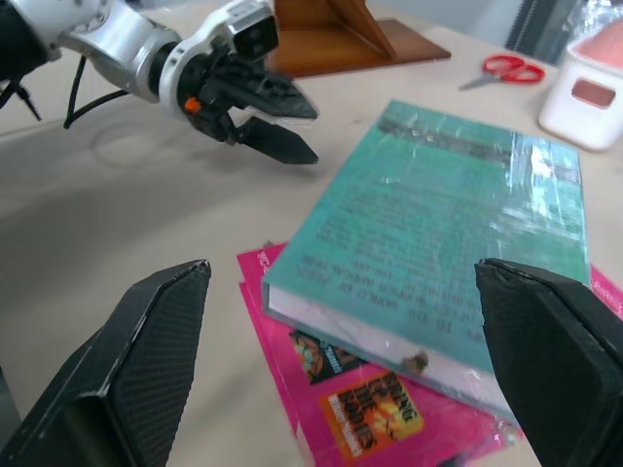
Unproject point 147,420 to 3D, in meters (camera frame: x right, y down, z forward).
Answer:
(-0.027, 0.032, 0.064)

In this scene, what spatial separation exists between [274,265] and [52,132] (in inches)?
10.99

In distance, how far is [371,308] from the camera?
0.19 m

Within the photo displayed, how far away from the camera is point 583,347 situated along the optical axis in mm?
62

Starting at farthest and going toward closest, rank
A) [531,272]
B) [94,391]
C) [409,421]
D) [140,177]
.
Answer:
[140,177] > [409,421] > [531,272] > [94,391]

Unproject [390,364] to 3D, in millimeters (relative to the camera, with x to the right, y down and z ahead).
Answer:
(43, 67, 196)

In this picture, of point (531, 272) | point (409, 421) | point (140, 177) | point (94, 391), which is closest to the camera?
point (94, 391)

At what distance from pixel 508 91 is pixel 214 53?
0.42m

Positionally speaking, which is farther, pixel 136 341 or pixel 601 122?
pixel 601 122

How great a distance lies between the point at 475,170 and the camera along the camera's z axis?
0.28m

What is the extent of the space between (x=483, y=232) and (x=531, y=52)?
0.75 m

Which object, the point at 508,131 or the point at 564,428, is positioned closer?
the point at 564,428

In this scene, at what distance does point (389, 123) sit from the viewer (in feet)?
1.04

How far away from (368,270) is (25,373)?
19.0cm

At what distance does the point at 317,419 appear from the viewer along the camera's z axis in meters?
0.18

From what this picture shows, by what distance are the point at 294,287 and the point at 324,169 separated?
162 mm

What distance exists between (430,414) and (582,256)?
12.7 centimetres

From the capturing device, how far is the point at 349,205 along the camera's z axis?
9.63 inches

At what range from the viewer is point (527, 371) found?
0.07m

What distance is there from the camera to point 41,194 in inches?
11.48

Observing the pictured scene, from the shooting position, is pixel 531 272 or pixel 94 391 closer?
pixel 94 391

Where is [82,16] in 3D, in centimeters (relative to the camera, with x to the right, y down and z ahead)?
(-15.8, -15.4, 26.9)

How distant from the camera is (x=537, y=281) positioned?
7.8 cm
